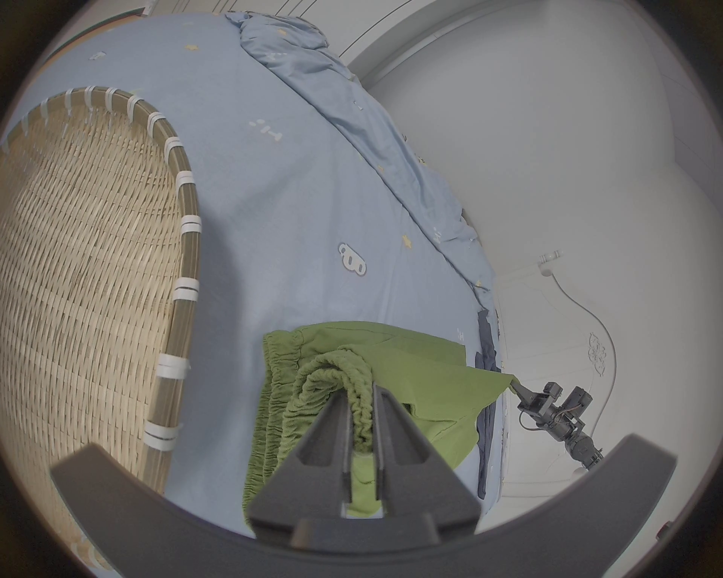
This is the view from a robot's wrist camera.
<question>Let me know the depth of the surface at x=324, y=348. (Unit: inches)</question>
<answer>7.0 inches.</answer>
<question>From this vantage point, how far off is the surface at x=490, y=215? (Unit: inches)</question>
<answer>57.2 inches.</answer>
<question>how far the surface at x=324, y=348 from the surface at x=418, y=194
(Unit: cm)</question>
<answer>47.8 centimetres.</answer>
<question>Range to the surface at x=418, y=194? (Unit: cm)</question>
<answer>48.7 centimetres.</answer>
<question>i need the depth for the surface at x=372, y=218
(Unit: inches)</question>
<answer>13.0 inches.</answer>
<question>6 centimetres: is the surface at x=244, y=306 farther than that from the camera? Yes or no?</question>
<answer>Yes.</answer>
